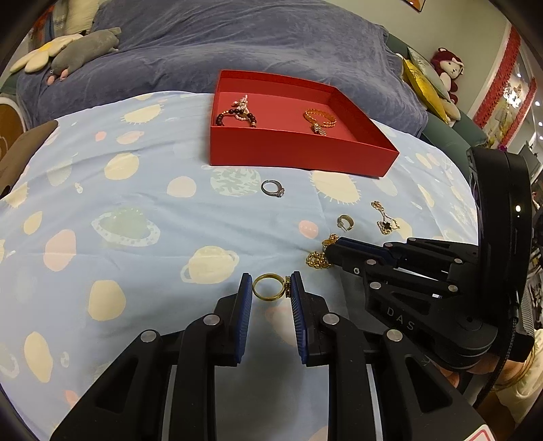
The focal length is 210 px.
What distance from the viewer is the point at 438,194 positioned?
0.317 metres

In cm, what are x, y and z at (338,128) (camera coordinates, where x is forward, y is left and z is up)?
(33.2, -11.7, 17.8)

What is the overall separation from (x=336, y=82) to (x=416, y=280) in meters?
0.915

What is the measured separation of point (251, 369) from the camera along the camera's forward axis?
114 mm

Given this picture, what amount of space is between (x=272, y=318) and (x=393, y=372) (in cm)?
10.1

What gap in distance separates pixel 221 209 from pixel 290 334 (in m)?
0.117

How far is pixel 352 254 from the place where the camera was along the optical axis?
0.498 ft

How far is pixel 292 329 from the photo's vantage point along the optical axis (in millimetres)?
136

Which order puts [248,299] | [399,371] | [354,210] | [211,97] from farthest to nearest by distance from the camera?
1. [211,97]
2. [354,210]
3. [248,299]
4. [399,371]

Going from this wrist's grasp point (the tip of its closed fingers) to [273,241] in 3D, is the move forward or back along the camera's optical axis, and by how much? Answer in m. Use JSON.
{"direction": "forward", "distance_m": 0.045}

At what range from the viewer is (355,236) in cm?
20.1

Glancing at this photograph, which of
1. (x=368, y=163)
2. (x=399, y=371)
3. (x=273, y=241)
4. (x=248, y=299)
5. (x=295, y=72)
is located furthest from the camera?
(x=295, y=72)

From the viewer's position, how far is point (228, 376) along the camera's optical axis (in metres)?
0.108

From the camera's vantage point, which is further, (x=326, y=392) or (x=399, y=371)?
(x=326, y=392)

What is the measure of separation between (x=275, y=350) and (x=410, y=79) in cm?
165.9

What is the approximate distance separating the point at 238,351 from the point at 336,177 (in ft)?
0.754

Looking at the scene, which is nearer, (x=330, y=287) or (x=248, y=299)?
(x=248, y=299)

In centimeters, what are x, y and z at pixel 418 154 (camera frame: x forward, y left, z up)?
(40.0, -35.6, 18.1)

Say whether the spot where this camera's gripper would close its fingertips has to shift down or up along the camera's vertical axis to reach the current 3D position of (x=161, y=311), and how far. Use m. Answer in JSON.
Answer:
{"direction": "down", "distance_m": 0.022}

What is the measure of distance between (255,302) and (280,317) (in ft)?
0.069

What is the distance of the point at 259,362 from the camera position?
0.118 m

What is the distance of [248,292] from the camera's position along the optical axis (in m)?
0.107

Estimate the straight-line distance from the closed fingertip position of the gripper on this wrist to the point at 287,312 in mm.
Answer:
31

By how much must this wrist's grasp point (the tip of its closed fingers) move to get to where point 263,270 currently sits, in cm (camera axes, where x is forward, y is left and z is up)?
(2.8, 0.7, 0.3)

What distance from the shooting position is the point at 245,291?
0.336ft

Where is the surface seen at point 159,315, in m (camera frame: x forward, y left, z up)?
(0.119, 0.077, -0.060)

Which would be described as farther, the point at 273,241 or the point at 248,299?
the point at 273,241
